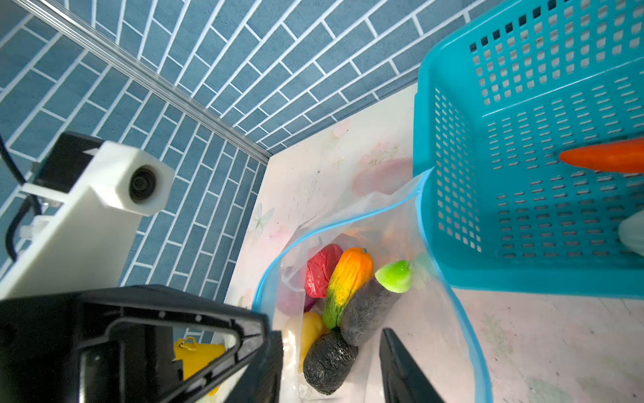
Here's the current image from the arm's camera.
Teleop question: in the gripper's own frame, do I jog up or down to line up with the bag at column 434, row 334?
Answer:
Down.
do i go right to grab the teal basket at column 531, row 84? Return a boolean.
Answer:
True
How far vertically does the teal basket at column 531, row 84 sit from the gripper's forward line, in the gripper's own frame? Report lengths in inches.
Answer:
Up 3.6 inches.
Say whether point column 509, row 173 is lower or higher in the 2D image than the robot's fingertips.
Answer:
Higher.
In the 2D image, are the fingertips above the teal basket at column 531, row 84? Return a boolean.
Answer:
False.
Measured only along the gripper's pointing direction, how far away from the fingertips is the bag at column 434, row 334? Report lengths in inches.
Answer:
Around 4.1 inches.
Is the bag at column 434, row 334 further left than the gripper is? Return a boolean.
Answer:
False
